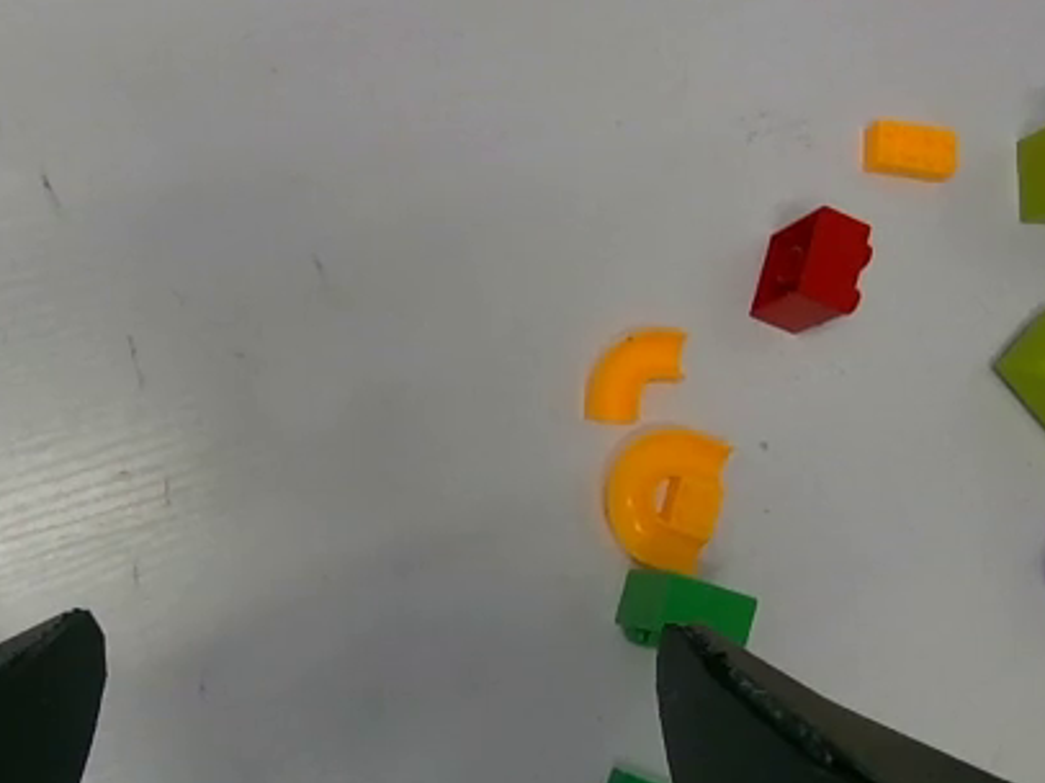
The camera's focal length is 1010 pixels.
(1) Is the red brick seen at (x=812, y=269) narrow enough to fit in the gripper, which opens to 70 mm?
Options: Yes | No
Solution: Yes
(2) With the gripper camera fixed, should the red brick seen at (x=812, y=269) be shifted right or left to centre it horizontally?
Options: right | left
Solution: left
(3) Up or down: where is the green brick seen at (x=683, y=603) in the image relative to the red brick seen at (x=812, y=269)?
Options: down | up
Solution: down
